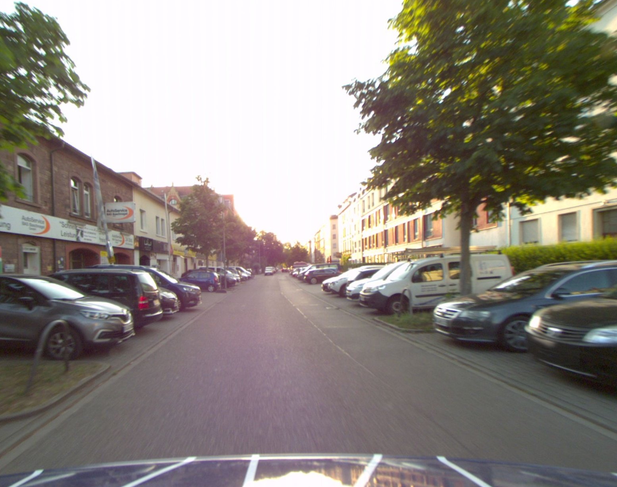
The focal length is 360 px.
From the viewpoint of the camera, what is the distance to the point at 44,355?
213 inches

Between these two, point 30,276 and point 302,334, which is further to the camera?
point 30,276

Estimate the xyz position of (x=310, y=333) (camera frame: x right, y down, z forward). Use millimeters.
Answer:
(-31, 2345, 9252)

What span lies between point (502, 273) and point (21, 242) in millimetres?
17653

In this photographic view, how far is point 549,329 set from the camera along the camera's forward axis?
207 inches

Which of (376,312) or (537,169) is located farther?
(376,312)

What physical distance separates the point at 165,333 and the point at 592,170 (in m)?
11.0

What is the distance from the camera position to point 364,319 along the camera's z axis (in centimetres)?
1206

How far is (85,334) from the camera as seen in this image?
5626 mm

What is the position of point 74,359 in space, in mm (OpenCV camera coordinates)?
(-4027, 1968, 5498)

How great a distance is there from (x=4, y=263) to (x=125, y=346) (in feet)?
33.4

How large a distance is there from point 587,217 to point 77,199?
2692 centimetres

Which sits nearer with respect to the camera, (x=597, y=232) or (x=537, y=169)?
(x=537, y=169)

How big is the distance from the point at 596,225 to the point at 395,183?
49.7 feet

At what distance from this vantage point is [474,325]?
22.4ft

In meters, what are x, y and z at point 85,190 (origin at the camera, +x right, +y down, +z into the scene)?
(-12.93, -3.10, 19.43)

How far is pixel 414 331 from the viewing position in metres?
9.05

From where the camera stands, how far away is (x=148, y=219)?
2797 centimetres

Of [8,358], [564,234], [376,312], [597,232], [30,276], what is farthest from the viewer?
[564,234]

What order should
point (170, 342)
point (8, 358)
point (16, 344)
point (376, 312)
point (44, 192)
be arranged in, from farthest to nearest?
point (44, 192) → point (376, 312) → point (170, 342) → point (8, 358) → point (16, 344)

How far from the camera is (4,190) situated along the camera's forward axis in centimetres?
490

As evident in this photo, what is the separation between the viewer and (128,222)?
20707mm

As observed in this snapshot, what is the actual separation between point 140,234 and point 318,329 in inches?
825
